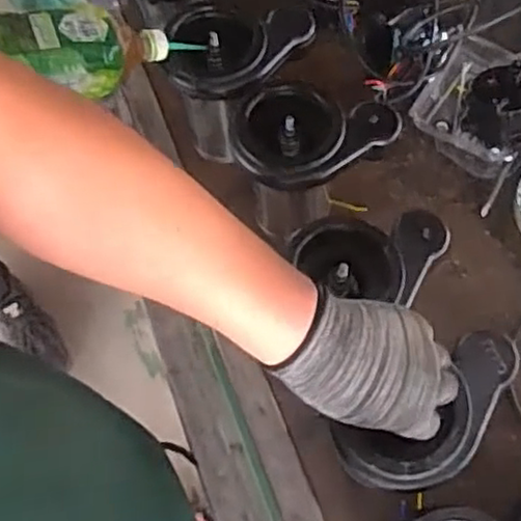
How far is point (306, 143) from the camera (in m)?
0.691
